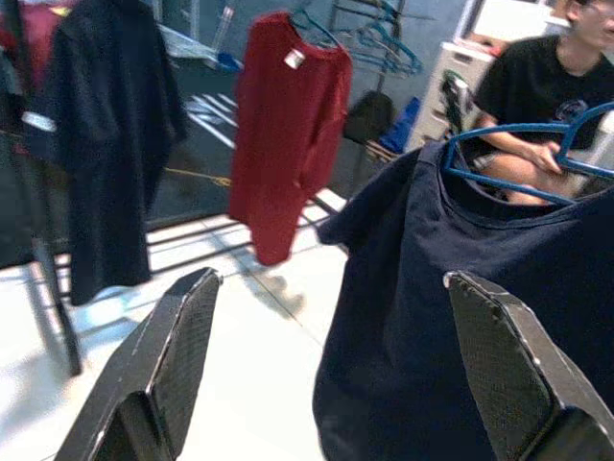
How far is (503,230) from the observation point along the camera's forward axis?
0.345 metres

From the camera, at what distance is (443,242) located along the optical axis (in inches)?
14.46

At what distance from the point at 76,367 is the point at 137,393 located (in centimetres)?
106.6

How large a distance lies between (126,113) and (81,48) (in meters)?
0.149

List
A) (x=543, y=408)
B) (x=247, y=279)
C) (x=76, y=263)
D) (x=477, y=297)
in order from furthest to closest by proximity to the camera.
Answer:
(x=247, y=279)
(x=76, y=263)
(x=477, y=297)
(x=543, y=408)

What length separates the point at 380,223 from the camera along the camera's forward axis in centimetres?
42.9

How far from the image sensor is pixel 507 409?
0.260 ft

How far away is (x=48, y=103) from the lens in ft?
2.059

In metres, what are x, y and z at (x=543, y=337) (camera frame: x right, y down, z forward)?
(0.046, 0.021, 0.076)

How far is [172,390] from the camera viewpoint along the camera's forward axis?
0.074 meters

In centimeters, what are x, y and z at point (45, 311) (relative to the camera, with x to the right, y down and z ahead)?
(-72.9, 22.7, 106.5)

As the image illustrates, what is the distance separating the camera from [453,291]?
10.9 cm

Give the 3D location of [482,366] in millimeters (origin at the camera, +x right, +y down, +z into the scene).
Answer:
(40, 32, 91)

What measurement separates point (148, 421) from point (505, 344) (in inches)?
2.79

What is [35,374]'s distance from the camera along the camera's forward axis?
3.030 feet

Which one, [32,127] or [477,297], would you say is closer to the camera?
[477,297]

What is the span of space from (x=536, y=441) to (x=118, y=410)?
0.073 meters

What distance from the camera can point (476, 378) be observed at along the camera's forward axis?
94 mm

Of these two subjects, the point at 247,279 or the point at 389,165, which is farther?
the point at 247,279

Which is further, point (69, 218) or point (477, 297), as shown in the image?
point (69, 218)

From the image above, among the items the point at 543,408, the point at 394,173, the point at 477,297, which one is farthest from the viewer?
the point at 394,173
